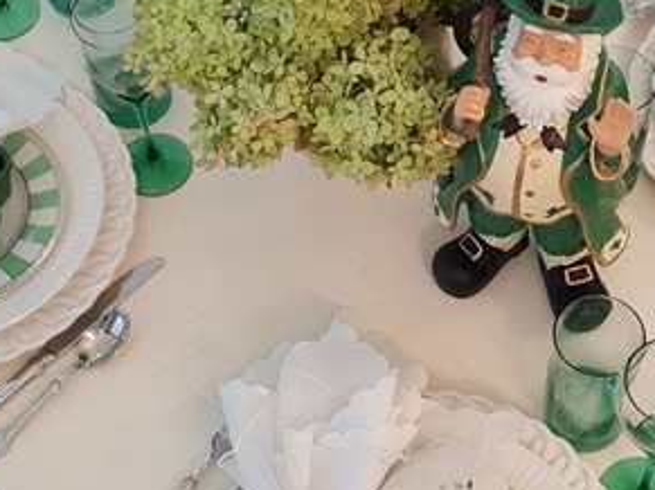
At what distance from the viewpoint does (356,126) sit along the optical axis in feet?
3.91

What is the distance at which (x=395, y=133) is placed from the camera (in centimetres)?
120

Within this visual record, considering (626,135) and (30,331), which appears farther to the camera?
(30,331)

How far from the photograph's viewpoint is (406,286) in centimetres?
148

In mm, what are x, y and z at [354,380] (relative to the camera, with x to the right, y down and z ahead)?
(26, 125, 1341)

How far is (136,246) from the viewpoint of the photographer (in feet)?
4.99

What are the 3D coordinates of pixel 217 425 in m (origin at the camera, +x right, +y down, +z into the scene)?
(-0.10, 0.17, 1.42)

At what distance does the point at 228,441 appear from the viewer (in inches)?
54.8

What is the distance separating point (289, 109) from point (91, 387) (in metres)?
0.41

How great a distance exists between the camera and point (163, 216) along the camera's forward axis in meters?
1.54

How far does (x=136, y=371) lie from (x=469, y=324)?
0.33m

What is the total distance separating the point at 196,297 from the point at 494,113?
0.41m

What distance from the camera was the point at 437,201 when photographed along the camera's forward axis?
4.52 ft

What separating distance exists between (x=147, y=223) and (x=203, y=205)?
6 cm

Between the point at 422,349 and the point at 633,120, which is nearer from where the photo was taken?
the point at 633,120

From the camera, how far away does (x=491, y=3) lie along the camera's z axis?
1216 millimetres

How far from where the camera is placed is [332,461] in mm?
1258

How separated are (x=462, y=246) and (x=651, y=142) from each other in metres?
0.24

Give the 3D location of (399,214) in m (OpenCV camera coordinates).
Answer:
(0.08, -0.03, 1.52)

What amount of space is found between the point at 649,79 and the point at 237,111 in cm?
38

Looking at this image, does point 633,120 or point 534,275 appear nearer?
point 633,120
